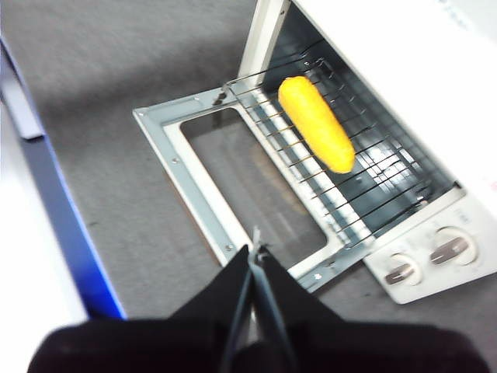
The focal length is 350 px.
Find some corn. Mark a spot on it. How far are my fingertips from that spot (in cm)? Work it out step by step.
Where the fingertips would meet: pixel (254, 253), depth ≈ 13.4 cm
Corn: pixel (300, 100), depth ≈ 41.2 cm
Ahead = object depth − fingertip depth = 41.2 − 13.4 = 27.8 cm
Right of the fingertips ≈ 5.5 cm
Down from the fingertips ≈ -12.6 cm
Straight-line distance = √(ahead² + right² + down²) = √(27.8² + 5.5² + (-12.6)²) = 31.0 cm
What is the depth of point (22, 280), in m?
0.350
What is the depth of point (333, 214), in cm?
43.8
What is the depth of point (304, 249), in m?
0.447
